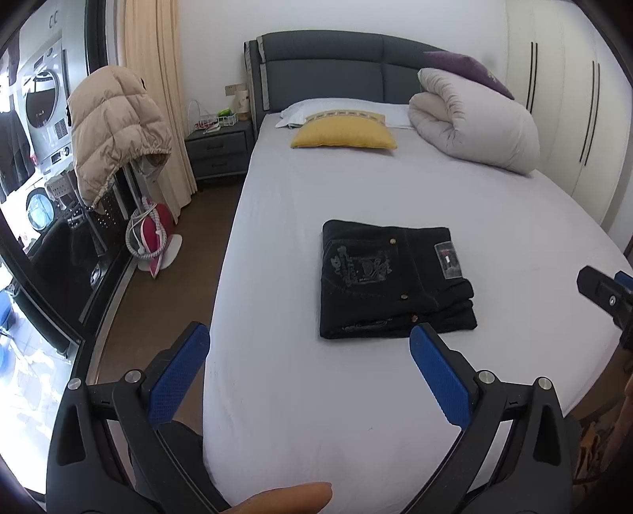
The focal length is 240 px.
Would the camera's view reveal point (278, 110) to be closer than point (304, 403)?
No

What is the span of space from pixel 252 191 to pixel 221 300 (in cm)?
35.2

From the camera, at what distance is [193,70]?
57.04 inches

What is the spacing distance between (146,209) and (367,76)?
1.775 metres

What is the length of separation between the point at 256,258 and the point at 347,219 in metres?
0.203

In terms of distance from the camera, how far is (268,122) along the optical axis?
1370 mm

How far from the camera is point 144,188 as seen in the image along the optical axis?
1250 mm

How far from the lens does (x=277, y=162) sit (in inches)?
30.07

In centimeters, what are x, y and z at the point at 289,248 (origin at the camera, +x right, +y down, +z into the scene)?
(-3.7, -1.6, 43.2)

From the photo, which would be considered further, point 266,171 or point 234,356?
point 266,171

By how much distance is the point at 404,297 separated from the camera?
0.328 meters

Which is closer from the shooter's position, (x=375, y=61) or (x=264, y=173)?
(x=264, y=173)

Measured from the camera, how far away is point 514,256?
39.6cm

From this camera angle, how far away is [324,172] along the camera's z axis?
0.687 meters

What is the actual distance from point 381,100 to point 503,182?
1.310 m

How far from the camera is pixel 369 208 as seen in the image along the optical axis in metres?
0.530

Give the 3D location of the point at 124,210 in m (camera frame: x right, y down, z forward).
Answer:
(-1.294, -0.330, 1.339)

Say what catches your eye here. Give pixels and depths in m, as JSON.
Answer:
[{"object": "yellow pillow", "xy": [343, 136], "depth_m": 0.854}, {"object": "rack", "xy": [132, 186], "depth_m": 1.073}, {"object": "dark headboard", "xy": [336, 73], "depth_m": 1.466}, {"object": "nightstand", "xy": [220, 152], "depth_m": 1.654}, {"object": "red appliance", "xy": [152, 237], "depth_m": 1.153}, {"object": "white bed sheet", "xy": [356, 189], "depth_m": 0.601}]
